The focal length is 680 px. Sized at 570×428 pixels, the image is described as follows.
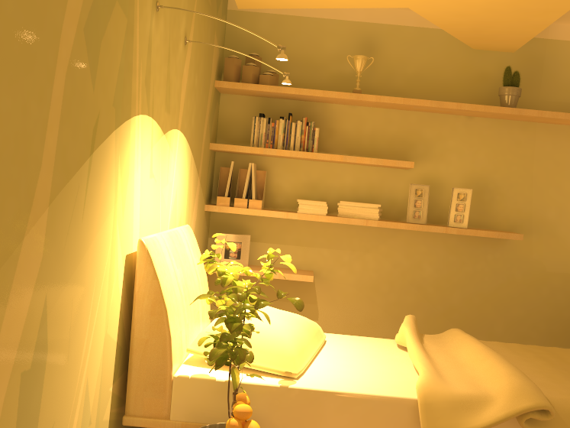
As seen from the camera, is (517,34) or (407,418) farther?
(517,34)

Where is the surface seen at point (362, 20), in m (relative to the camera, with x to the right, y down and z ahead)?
(0.53, -1.31, 4.65)

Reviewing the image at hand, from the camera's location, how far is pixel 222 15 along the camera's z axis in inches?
176

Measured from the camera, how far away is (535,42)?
4620mm

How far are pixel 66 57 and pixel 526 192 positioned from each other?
3.64m

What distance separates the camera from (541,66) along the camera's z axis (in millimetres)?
4623

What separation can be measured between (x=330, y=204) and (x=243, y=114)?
34.1 inches

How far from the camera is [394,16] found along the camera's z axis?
465 centimetres

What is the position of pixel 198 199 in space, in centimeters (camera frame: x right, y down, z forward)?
(-53, -9, 416)

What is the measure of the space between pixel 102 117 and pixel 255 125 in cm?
239

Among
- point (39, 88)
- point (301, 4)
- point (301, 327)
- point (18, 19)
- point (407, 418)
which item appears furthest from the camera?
point (301, 4)

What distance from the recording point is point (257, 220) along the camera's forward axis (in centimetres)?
473

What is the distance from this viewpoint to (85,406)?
2.20 m

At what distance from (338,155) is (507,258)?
1417mm

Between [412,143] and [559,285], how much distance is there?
56.3 inches

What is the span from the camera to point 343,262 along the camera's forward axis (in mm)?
4716

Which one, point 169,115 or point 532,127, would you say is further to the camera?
point 532,127

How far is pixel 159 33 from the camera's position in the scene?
2792 mm

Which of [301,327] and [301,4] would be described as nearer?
[301,327]

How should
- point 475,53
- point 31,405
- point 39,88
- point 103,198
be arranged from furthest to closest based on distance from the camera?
point 475,53 → point 103,198 → point 31,405 → point 39,88

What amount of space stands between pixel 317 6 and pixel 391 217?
5.13 ft

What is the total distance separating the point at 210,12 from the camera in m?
4.01

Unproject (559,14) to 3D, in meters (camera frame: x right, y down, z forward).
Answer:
(1.42, -1.03, 3.52)
